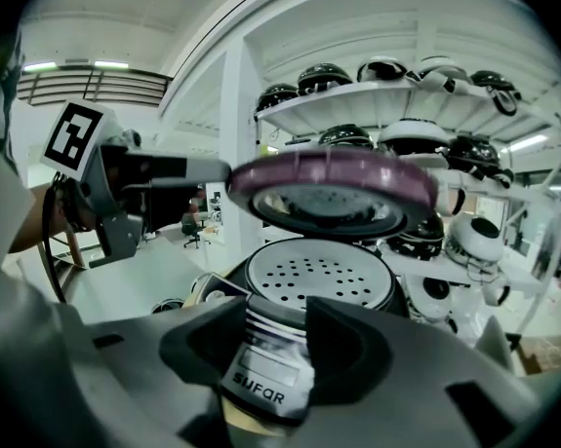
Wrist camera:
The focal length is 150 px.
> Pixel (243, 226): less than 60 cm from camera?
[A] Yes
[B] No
B
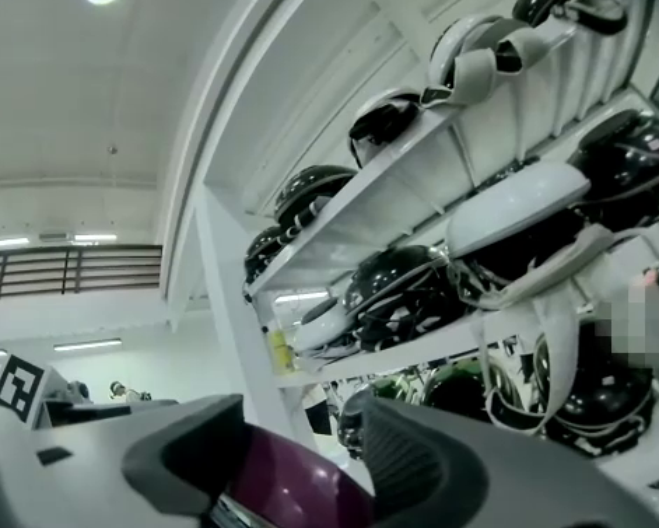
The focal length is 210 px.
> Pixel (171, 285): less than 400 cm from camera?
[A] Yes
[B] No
A
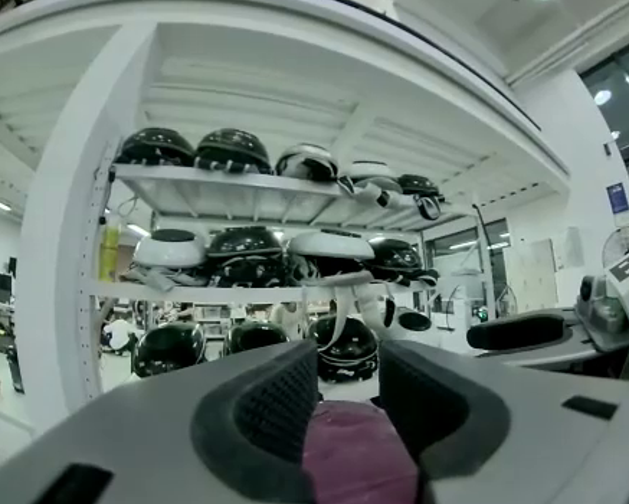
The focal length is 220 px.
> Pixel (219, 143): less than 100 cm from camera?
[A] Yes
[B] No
A
